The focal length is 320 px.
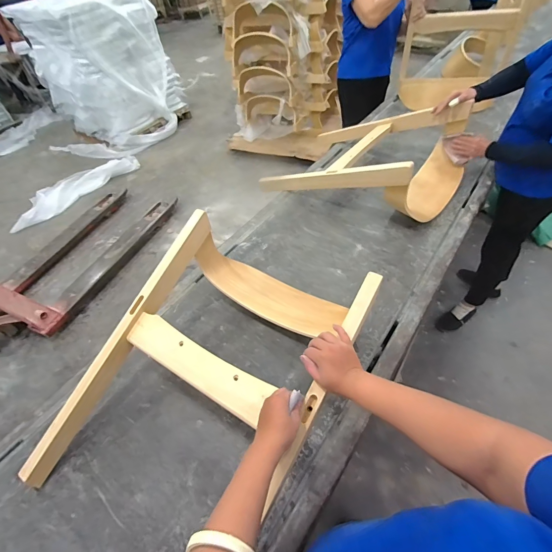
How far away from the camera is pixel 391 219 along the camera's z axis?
1.17 metres

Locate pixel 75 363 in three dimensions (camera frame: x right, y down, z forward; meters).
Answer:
(-1.135, 0.495, 1.786)

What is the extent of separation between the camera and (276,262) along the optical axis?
1.08m

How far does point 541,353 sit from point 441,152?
1.07 metres

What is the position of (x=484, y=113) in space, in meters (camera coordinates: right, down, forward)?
(1.062, -0.826, 1.605)

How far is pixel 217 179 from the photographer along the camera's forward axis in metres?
2.71

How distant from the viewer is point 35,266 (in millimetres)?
2127

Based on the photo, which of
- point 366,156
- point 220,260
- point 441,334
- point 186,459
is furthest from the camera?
point 441,334

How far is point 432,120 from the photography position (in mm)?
1225

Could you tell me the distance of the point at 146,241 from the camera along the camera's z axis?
7.585ft

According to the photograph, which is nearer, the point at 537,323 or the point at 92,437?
the point at 92,437

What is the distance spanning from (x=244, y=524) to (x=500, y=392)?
1424 millimetres

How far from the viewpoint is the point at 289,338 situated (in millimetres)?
884

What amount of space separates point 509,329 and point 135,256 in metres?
2.31

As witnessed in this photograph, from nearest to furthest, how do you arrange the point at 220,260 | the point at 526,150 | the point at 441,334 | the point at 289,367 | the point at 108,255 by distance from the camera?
1. the point at 289,367
2. the point at 220,260
3. the point at 526,150
4. the point at 441,334
5. the point at 108,255

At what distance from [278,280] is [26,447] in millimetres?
784

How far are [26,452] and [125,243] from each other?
1.62m

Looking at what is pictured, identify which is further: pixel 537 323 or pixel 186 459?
pixel 537 323

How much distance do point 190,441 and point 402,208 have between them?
92.7 cm

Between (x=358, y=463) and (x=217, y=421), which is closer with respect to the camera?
(x=217, y=421)

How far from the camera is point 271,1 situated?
213.2 cm

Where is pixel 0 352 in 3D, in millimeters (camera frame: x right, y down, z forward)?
(-1590, 439, 1822)

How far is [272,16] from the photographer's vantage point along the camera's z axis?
2234 mm
